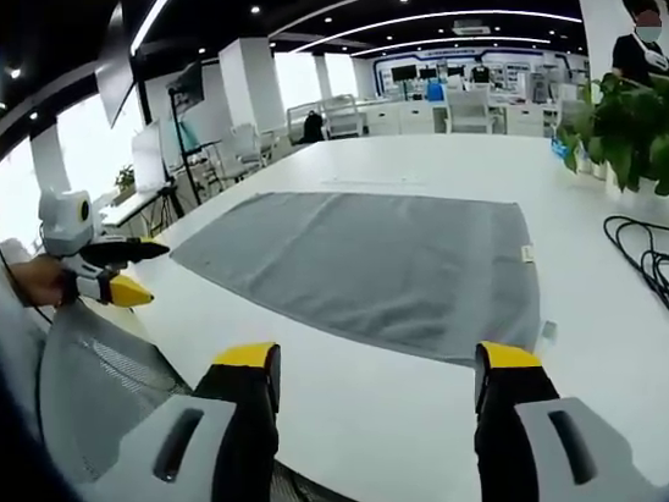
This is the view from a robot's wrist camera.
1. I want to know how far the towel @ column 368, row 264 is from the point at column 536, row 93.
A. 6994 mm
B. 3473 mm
B
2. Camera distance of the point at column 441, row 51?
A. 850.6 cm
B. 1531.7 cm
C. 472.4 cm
C
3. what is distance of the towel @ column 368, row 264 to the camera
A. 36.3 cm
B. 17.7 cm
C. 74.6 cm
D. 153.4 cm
A
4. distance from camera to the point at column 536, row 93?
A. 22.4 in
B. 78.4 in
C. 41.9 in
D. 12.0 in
B
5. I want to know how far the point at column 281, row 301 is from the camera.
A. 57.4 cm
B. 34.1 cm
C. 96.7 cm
B
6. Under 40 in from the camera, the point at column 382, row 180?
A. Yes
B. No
A
